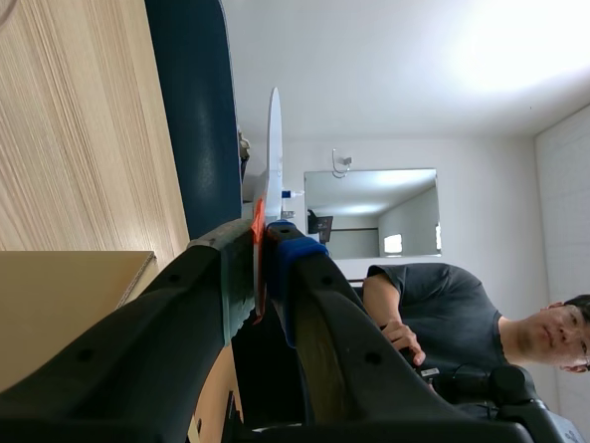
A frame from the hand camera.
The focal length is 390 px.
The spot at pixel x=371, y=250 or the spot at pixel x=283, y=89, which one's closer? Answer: the spot at pixel x=283, y=89
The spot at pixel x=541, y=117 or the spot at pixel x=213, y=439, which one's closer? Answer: the spot at pixel x=213, y=439
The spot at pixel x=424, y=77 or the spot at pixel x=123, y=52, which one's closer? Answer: the spot at pixel x=123, y=52
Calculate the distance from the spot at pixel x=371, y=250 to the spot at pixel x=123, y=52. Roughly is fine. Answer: about 2.9 metres
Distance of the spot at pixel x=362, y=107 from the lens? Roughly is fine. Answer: about 2.2 metres
